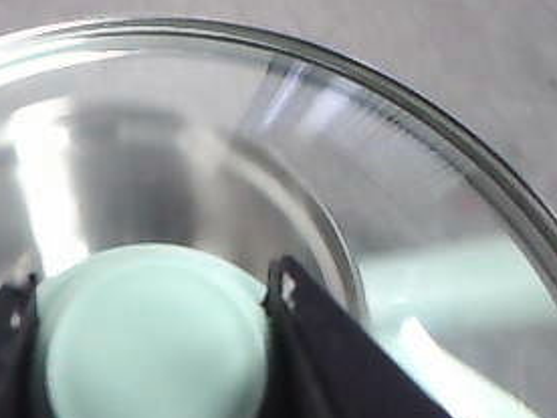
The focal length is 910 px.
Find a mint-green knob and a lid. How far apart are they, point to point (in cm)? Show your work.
Mint-green knob: pixel (150, 368), depth ≈ 10.2 cm
Lid: pixel (47, 146), depth ≈ 16.7 cm
Difference across the image ≈ 2.7 cm
Depth difference = 16.7 - 10.2 = 6.5 cm
Total distance = √(difference across the image² + depth difference²) = √(2.7² + 6.5²) = 7.0 cm
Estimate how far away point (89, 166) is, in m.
0.17
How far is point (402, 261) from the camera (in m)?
0.16
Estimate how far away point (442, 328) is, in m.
0.16
